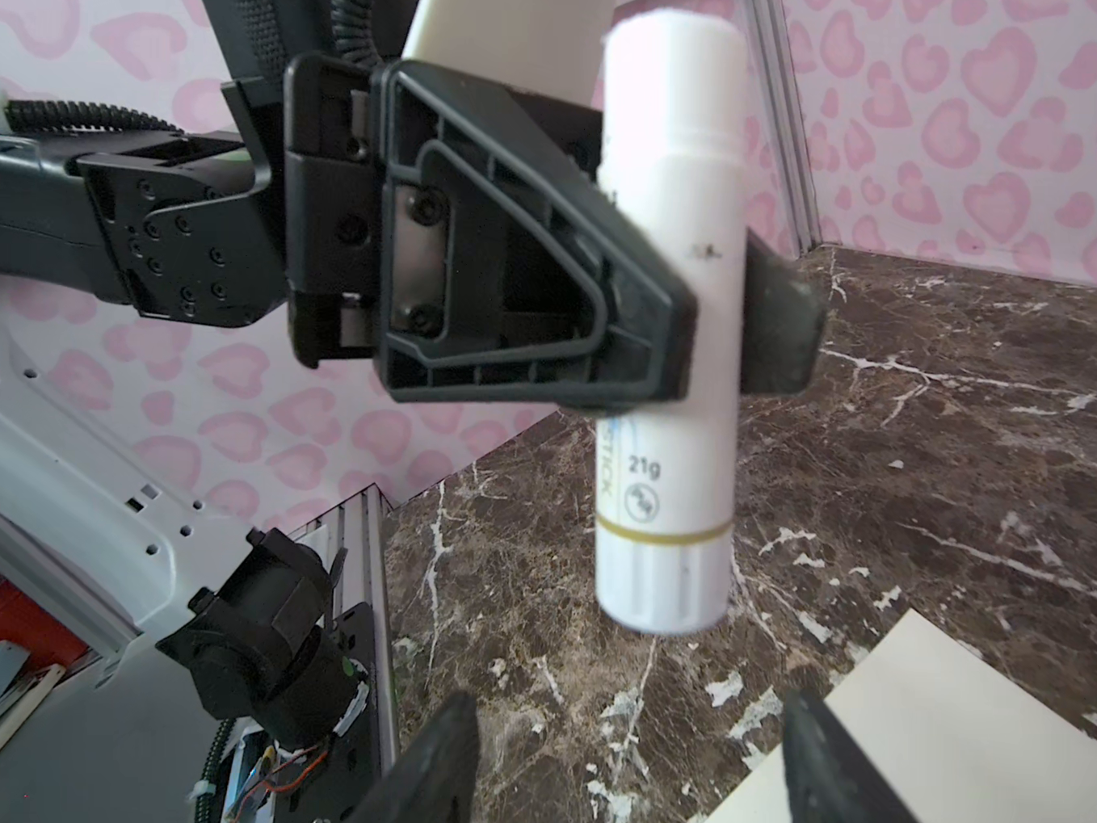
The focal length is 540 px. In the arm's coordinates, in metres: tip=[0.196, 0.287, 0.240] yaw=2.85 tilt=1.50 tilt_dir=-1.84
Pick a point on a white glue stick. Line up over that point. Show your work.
White glue stick: pixel (670, 172)
Going straight down, the gripper lands: below the image
Gap right in the image ≈ 0.033 m
Gap up in the image ≈ 0.030 m
Image right, in the arm's axes = (cos(yaw), sin(yaw)) = (cos(2.85), sin(2.85)) = (-0.958, 0.287)
Image up, in the arm's axes = (-sin(yaw), cos(yaw)) = (-0.287, -0.958)
Move = gap right × image right + gap up × image up = 0.033 × (-0.958, 0.287) + 0.030 × (-0.287, -0.958) = (-0.040, -0.019) m
Goal = tip + move = (0.196, 0.287) + (-0.040, -0.019) = (0.156, 0.268) m
Length of the move = √((-0.040)² + (-0.019)²) = 0.044 m
Already lined up (within 0.02 m)? 0.044 ≥ 0.02, so no
